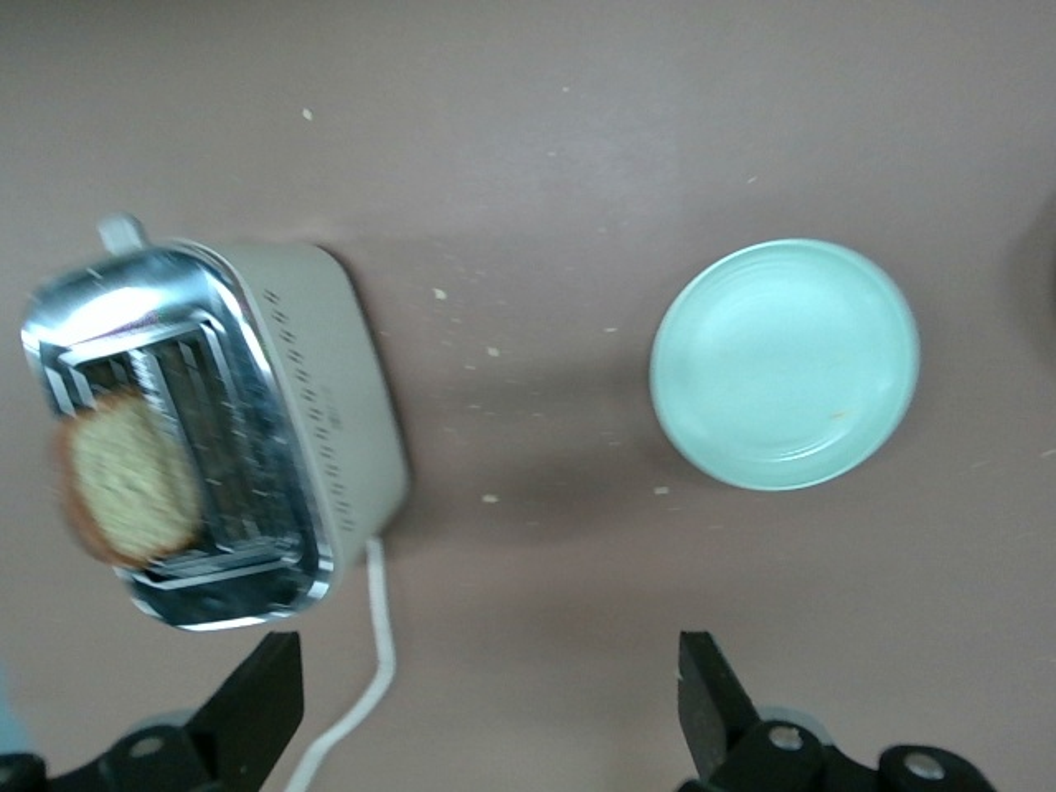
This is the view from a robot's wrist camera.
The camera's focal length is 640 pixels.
Query: How wide should I open the fingers to get around the blue plate (metres)? Round it.
Result: 0.20 m
Query: How long is the bread slice at its longest point (metres)? Round it.
Result: 0.10 m
Query: Is the blue plate or is the toaster the farther one from the camera?
Result: the blue plate
Query: Depth reading at the bread slice (metres)? Round it.
Result: 0.38 m
Query: How far would I have to move to get from the toaster at 240,339 to the bread slice at 129,487 in a straight line (metres)? Round it.
Result: 0.11 m
